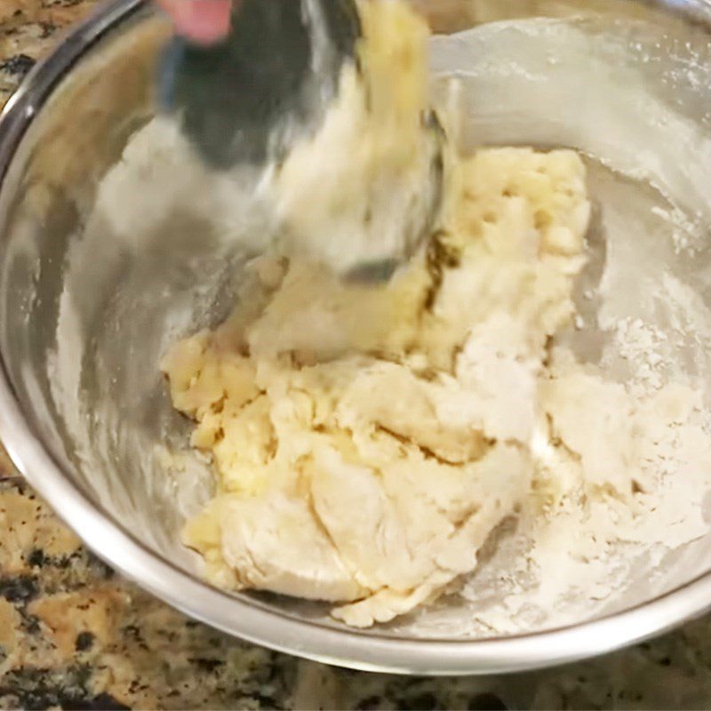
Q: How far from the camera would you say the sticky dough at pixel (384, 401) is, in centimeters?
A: 49.0
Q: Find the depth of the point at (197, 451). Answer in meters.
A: 0.504
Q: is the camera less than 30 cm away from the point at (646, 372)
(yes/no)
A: no
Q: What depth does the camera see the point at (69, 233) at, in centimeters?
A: 48.8
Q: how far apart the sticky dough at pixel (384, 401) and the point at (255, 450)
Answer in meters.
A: 0.045
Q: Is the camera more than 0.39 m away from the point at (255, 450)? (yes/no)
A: yes
